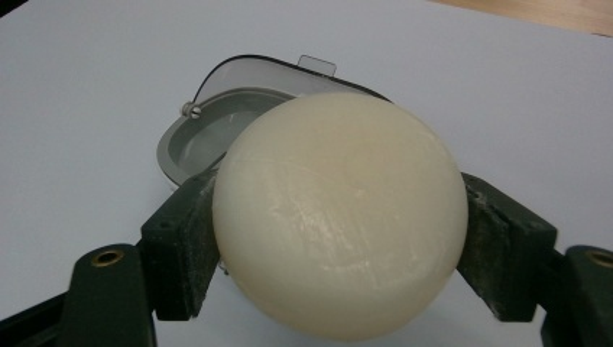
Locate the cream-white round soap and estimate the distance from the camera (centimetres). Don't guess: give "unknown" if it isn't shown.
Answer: <340, 213>, 6 cm
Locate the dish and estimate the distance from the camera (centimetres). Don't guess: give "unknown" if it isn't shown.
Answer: <206, 136>, 18 cm
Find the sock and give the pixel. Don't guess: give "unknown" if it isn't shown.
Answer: unknown
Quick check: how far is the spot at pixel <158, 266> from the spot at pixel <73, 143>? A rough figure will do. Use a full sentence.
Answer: Measured point to point, the spot at pixel <158, 266> and the spot at pixel <73, 143> are 23 cm apart.
